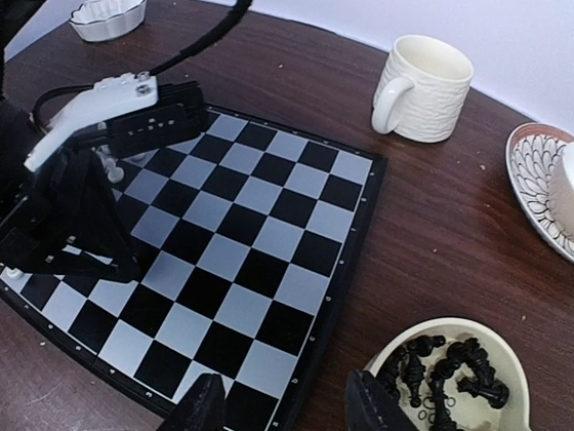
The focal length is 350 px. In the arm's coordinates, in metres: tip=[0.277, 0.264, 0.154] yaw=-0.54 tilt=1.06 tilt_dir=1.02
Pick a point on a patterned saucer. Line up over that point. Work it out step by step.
Patterned saucer: pixel (535, 145)
Spot straight below the gripper: (282, 410)
Offset right in the picture: about 0.314 m
Offset up in the picture: about 0.248 m
Picture right, in the arm's axes = (cos(yaw), sin(yaw)) = (cos(-0.54), sin(-0.54)) = (0.858, -0.514)
Picture up, in the arm's axes = (-sin(yaw), cos(yaw)) = (0.514, 0.858)
Move = offset right * picture right + offset up * picture up = 0.314 * (0.858, -0.514) + 0.248 * (0.514, 0.858) = (0.397, 0.051) m
New position = tip + move = (0.277, 0.264) + (0.397, 0.051) = (0.674, 0.315) m
Distance to move = sqrt(0.397^2 + 0.051^2) = 0.400 m
Lined up before moving (within 0.02 m)? 0.400 >= 0.02, so no
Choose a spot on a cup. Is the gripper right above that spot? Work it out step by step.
Cup: pixel (423, 87)
Spot straight below the gripper: (282, 410)
Offset right in the picture: about 0.141 m
Offset up in the picture: about 0.259 m
Picture right, in the arm's axes = (cos(yaw), sin(yaw)) = (cos(-0.54), sin(-0.54)) = (0.858, -0.514)
Picture up, in the arm's axes = (-sin(yaw), cos(yaw)) = (0.514, 0.858)
Move = offset right * picture right + offset up * picture up = 0.141 * (0.858, -0.514) + 0.259 * (0.514, 0.858) = (0.254, 0.150) m
New position = tip + move = (0.277, 0.264) + (0.254, 0.150) = (0.531, 0.414) m
Distance to move = sqrt(0.254^2 + 0.150^2) = 0.295 m
Lined up (within 0.02 m)? 0.295 >= 0.02, so no
